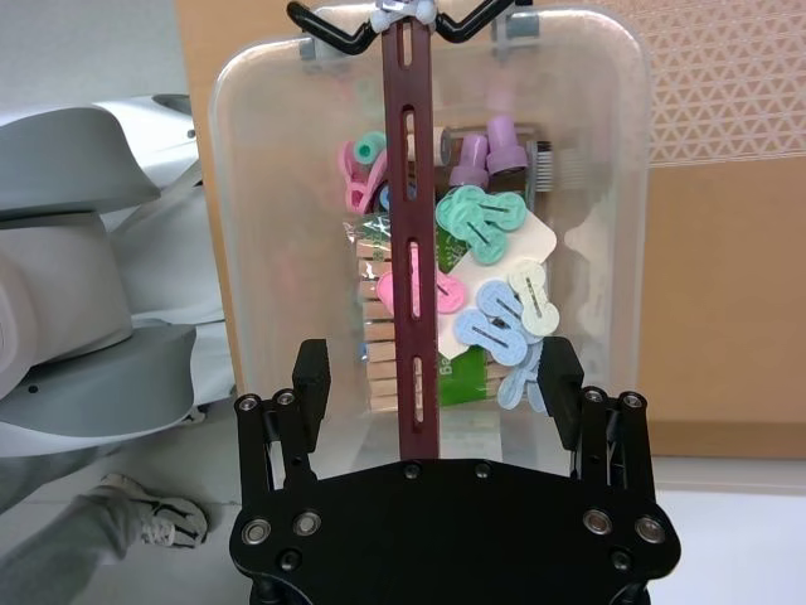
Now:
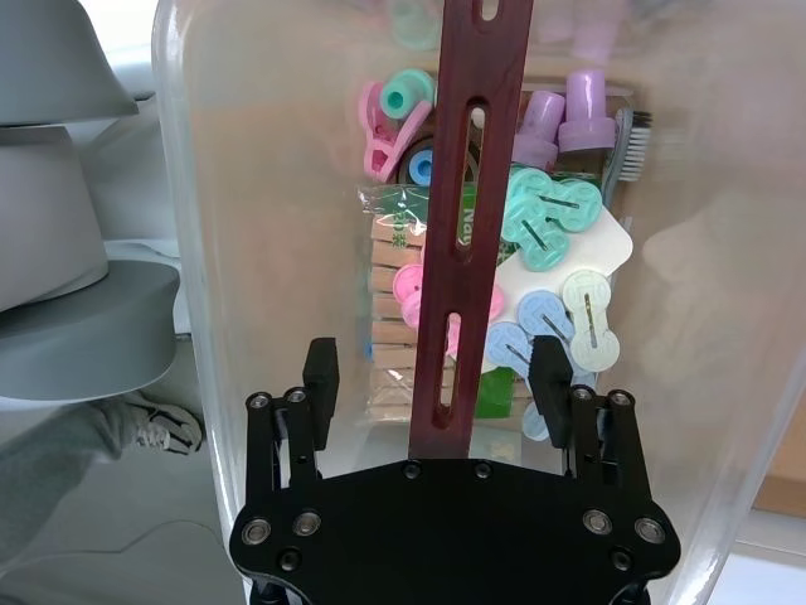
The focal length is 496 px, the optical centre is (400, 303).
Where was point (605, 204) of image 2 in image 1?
[529, 209]
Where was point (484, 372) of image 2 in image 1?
[457, 354]
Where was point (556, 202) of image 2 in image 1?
[491, 208]
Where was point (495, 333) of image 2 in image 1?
[462, 318]
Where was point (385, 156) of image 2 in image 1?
[361, 194]
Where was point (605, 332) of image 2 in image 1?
[545, 304]
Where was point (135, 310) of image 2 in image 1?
[161, 355]
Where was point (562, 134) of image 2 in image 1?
[489, 161]
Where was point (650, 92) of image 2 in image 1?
[547, 127]
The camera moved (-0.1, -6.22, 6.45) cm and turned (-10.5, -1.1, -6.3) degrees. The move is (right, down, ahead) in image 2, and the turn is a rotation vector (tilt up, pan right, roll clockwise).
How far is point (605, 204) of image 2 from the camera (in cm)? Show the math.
In image 1: (529, 209)
Lens distortion: small
Corrected for the turn = (529, 209) rotated by (10.5, 1.1, 6.3) degrees = (561, 126)
Shift in y = 126 - 204 = -78 px
Pixels from centre = 126 - 303 = -177 px
Depth = (focal length * move down - pixels from centre * move ahead) / shift = (496 * (-6.22) - (-177) * 6.45) / (-78) = (-3085.12 - (-1141.65)) / (-78) = -1943.47 / (-78) = 24.9 cm
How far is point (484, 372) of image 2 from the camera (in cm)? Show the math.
In image 1: (457, 354)
Lens distortion: small
Corrected for the turn = (457, 354) rotated by (10.5, 1.1, 6.3) degrees = (466, 270)
Shift in y = 270 - 372 = -102 px
Pixels from centre = 270 - 303 = -33 px
Depth = (focal length * move down - pixels from centre * move ahead) / shift = (496 * (-6.22) - (-33) * 6.45) / (-102) = (-3085.12 - (-212.85)) / (-102) = -2872.27 / (-102) = 28.2 cm
